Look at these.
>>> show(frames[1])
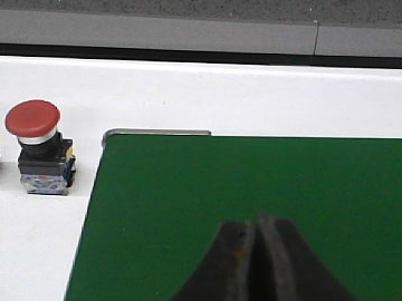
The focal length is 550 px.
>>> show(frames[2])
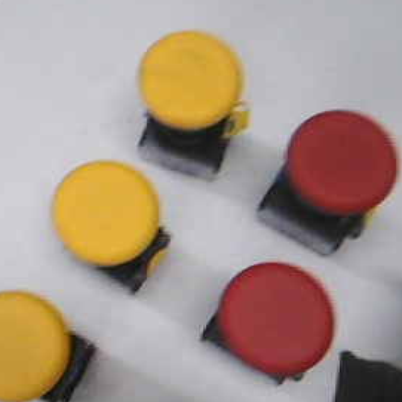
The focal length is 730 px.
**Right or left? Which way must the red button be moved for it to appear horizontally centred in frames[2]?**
Left

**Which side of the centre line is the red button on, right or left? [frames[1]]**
Left

